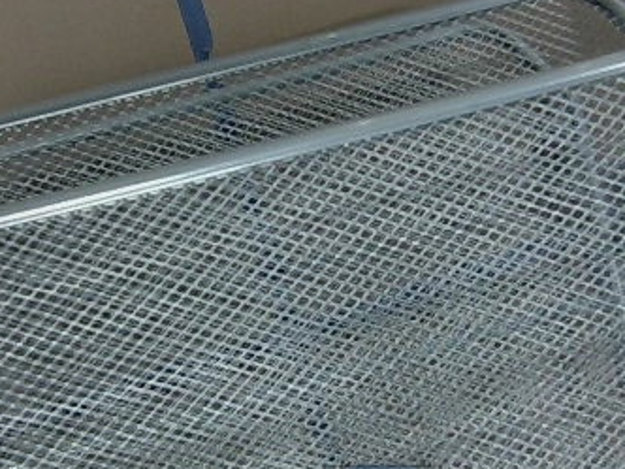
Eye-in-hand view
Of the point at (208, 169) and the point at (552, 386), the point at (208, 169) is higher.
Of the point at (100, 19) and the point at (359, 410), the point at (100, 19) is lower.
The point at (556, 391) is 0.072m above the work surface.
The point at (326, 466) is 0.081m above the work surface.
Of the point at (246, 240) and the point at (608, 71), the point at (608, 71) is higher.
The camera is 0.383m above the work surface.
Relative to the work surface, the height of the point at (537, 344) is 0.070m.
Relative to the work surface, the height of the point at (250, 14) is 0.000m.
